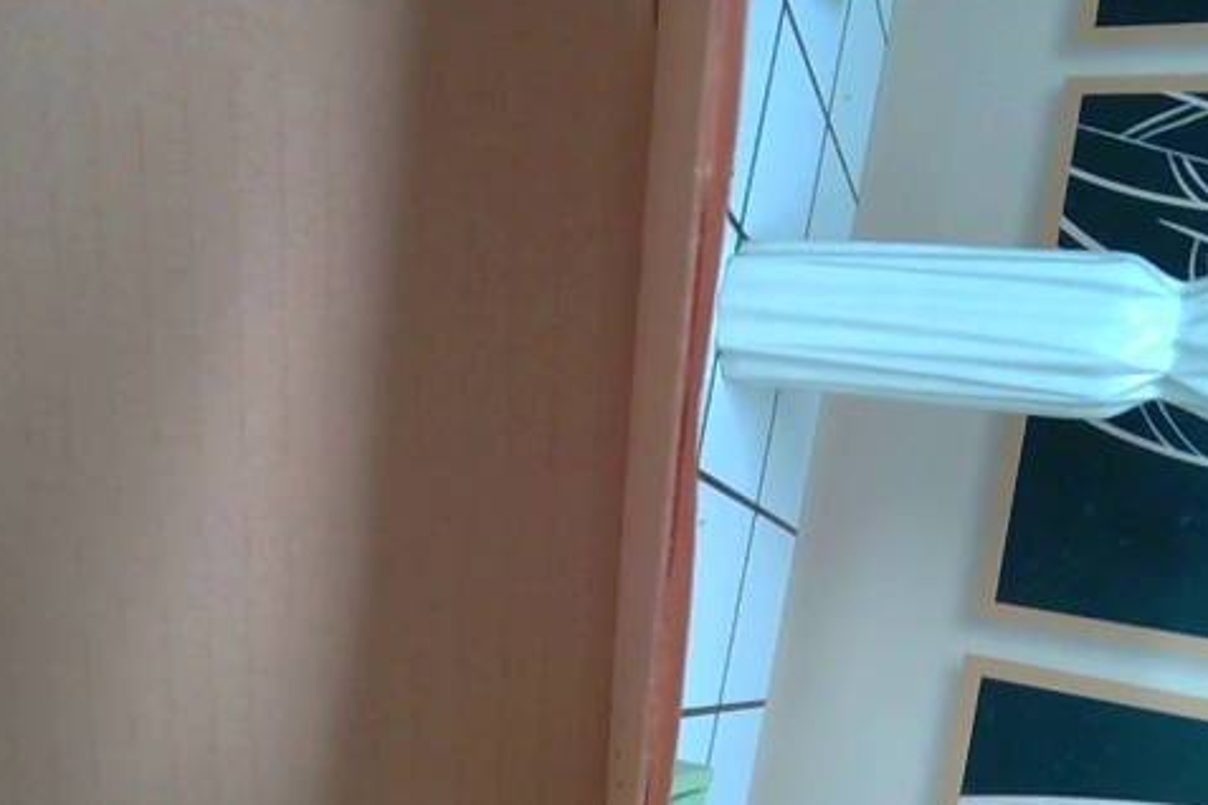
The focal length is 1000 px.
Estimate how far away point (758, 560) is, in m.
0.51
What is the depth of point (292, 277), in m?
0.10
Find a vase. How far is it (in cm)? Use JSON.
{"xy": [1016, 332], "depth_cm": 34.6}
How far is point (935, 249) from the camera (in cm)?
36.8
